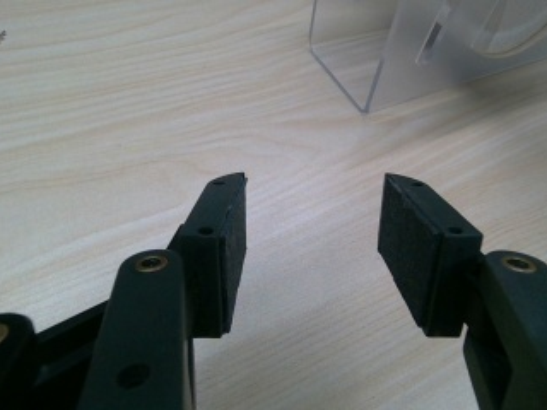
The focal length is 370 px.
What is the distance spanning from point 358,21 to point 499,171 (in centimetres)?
13.0

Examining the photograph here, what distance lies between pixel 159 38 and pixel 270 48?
70 mm

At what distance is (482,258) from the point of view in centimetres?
7.3

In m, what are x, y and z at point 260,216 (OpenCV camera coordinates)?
(-0.006, 0.005, 0.167)

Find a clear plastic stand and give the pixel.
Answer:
(405, 46)

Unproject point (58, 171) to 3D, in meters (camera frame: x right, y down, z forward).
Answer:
(-0.099, -0.015, 0.175)

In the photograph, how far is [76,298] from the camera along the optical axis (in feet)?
0.470

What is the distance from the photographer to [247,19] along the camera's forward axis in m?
0.252

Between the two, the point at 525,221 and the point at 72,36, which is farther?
the point at 72,36

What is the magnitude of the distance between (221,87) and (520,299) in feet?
0.616

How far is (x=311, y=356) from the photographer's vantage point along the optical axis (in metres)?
0.135

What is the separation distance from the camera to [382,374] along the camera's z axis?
13.3 cm

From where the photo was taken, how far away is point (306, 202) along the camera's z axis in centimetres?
17.3

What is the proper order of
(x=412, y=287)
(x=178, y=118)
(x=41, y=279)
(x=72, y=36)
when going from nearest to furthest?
(x=412, y=287) → (x=41, y=279) → (x=178, y=118) → (x=72, y=36)

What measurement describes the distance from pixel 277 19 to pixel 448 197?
0.167 metres

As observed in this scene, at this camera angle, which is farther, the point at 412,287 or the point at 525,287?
the point at 412,287

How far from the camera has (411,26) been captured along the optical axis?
0.167m

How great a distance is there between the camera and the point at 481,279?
0.072 m
